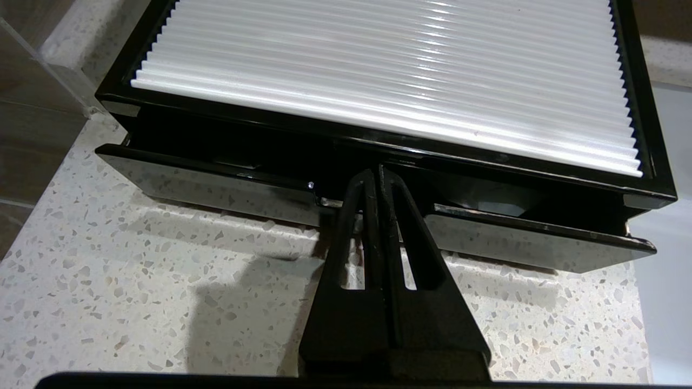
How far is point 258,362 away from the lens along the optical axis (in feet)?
0.510

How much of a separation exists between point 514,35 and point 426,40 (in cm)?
4.1

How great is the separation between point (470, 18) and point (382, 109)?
0.068m

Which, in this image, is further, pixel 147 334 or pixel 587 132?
pixel 147 334

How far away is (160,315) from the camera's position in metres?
0.160

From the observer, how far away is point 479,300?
0.173 m

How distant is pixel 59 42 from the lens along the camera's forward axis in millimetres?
166

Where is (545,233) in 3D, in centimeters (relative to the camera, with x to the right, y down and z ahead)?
(7.3, 1.2, 12.7)

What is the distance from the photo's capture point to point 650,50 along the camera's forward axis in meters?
0.249

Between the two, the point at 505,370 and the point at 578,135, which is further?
the point at 505,370

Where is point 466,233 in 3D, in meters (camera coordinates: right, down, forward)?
(0.048, 0.013, 0.140)

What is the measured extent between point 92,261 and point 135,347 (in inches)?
1.90

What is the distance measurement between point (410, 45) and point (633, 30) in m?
0.104

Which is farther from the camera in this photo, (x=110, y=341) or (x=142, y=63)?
(x=110, y=341)

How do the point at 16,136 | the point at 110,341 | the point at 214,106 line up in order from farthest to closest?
the point at 16,136
the point at 110,341
the point at 214,106

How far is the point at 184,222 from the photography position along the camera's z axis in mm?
178

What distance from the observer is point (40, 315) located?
0.157 m

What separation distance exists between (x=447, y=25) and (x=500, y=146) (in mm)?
63

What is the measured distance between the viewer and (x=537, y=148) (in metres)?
0.129

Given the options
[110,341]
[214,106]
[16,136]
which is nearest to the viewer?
[214,106]

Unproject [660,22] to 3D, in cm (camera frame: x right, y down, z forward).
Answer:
(23.4, -13.3, 25.8)

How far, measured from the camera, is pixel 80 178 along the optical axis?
184 millimetres

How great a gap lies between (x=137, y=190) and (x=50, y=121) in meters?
0.089
